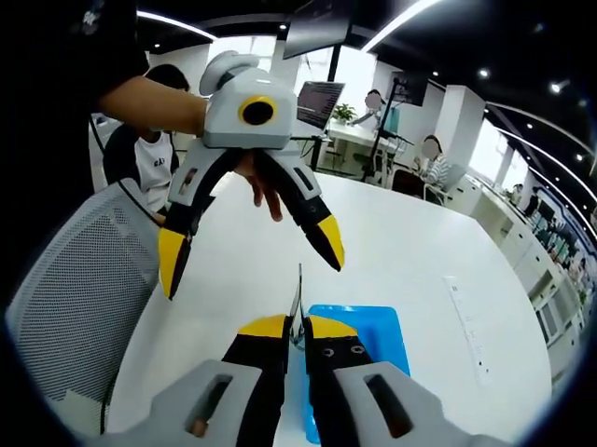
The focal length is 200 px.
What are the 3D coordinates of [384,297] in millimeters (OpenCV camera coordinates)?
(149, 124, 310)

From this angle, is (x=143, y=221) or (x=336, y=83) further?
(x=336, y=83)

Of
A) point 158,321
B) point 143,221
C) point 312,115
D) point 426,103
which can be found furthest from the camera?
point 426,103

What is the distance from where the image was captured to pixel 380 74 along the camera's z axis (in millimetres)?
2907

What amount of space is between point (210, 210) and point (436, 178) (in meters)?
2.063

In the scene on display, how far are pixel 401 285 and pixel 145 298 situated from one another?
0.460 metres

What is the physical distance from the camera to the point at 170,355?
167 mm

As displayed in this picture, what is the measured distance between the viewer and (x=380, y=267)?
0.368 meters

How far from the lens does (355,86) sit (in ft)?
10.312

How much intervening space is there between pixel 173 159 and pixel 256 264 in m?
0.720

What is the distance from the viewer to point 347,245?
0.406 metres

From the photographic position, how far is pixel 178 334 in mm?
194

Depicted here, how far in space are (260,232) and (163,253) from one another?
0.898 feet

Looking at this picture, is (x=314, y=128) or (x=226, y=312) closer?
(x=226, y=312)

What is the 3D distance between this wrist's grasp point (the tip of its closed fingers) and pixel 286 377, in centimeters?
13.4

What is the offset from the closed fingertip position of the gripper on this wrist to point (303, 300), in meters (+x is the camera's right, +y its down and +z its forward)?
(0.001, 0.049, 0.159)

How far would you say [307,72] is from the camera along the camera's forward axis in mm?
3040

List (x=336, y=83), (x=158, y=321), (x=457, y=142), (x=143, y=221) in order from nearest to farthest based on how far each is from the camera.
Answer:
(x=158, y=321), (x=143, y=221), (x=336, y=83), (x=457, y=142)

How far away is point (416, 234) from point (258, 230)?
43.4cm

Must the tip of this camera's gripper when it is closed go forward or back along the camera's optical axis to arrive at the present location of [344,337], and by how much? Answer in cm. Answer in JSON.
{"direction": "back", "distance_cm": 4.6}

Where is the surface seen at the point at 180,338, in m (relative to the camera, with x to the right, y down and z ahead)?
(-0.155, 0.145, 0.190)

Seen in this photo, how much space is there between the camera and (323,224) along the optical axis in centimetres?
17.1

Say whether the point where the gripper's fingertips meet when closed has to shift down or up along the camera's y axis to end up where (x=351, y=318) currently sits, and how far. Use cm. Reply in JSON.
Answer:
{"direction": "down", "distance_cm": 5.9}

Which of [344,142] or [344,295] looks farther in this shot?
[344,142]

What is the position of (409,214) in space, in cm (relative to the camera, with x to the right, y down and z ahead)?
(36.5, -4.2, 58.9)

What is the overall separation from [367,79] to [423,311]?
4.350m

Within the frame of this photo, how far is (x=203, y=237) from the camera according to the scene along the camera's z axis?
0.347 meters
